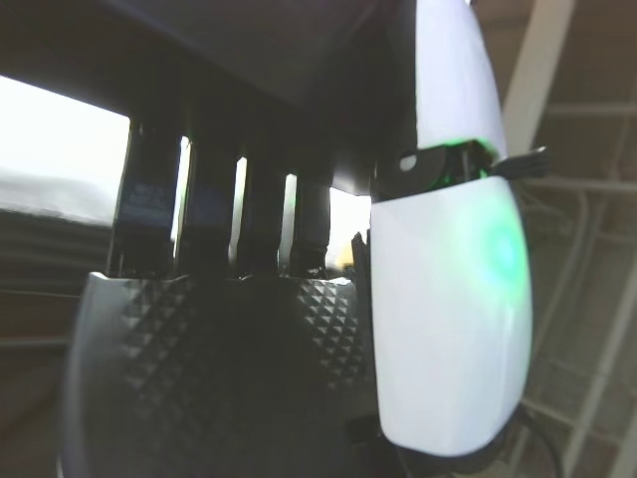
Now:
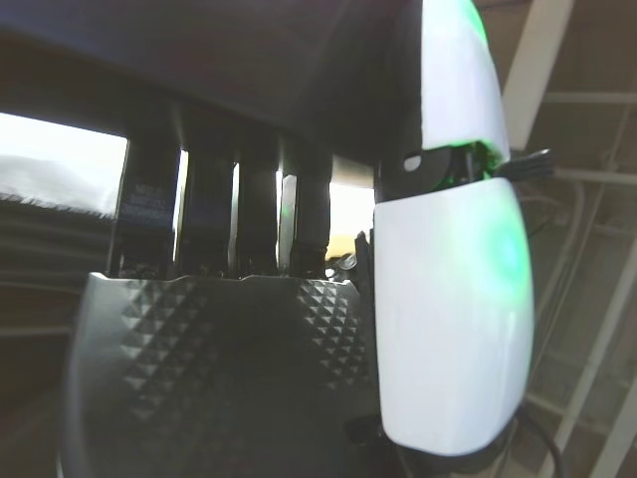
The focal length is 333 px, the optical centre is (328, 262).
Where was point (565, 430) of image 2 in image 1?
[576, 442]
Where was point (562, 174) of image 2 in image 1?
[565, 184]
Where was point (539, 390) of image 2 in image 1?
[550, 402]
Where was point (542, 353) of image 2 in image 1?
[551, 363]
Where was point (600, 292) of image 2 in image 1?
[607, 301]
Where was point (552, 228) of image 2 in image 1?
[557, 237]
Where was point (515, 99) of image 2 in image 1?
[515, 111]
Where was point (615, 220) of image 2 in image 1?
[620, 229]
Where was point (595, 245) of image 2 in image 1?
[600, 254]
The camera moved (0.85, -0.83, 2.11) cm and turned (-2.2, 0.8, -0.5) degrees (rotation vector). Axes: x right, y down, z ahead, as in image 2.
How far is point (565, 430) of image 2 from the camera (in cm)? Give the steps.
In image 1: (576, 442)
Lens distortion: too large to triangulate
Depth: about 153.3 cm
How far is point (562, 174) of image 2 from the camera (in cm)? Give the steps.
In image 1: (565, 184)
Lens distortion: small
With the camera's turn undone = (565, 184) rotated by (2.2, -0.8, 0.5) degrees = (561, 173)
Disparity in x = 561 - 562 = -1 px, too small to triangulate
Depth: about 191.9 cm
